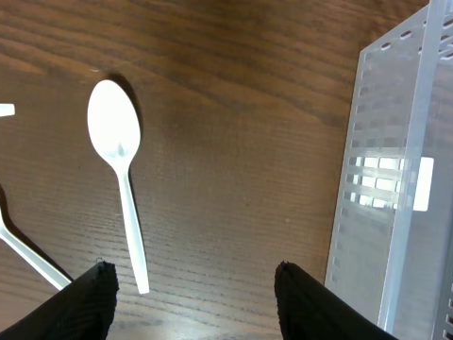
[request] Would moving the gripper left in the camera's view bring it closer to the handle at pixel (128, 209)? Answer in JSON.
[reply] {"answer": "yes"}
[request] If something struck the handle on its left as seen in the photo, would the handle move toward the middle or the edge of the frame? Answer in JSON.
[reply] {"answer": "the middle"}
